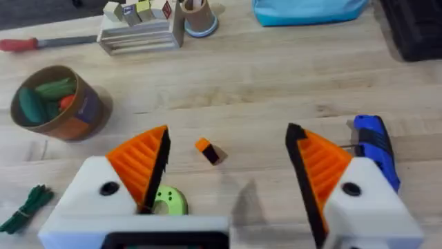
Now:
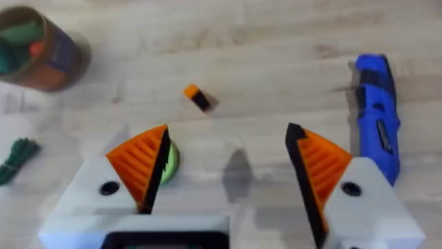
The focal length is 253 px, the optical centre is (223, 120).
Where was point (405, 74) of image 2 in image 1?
[401, 134]
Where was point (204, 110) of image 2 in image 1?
[213, 162]
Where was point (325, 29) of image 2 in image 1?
[325, 91]
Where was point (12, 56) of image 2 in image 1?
[45, 109]
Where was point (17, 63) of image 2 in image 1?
[48, 115]
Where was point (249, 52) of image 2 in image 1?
[256, 110]
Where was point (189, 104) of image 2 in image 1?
[199, 156]
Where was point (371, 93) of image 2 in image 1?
[370, 151]
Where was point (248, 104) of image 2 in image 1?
[255, 158]
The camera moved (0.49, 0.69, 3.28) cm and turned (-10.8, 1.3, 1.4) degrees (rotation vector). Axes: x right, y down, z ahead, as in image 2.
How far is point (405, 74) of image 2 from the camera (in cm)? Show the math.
Same point in image 1: (401, 134)
Lens distortion: small
Corrected for the turn = (401, 134) rotated by (10.8, -1.3, -1.4) degrees = (394, 82)
Parallax in x = 394 - 405 = -11 px
Pixels from centre = 394 - 223 = 171 px
Depth = (focal length * move right - pixels from centre * move ahead) / parallax = (253 * 0.49 - 171 * 3.28) / (-11) = (123.97 - 560.88) / (-11) = -436.91 / (-11) = 39.7 cm
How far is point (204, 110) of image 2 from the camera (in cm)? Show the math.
Same point in image 1: (213, 162)
Lens distortion: small
Corrected for the turn = (213, 162) rotated by (10.8, -1.3, -1.4) degrees = (208, 114)
Parallax in x = 208 - 204 = 4 px, too small to triangulate
Estimated depth ~ 42.5 cm
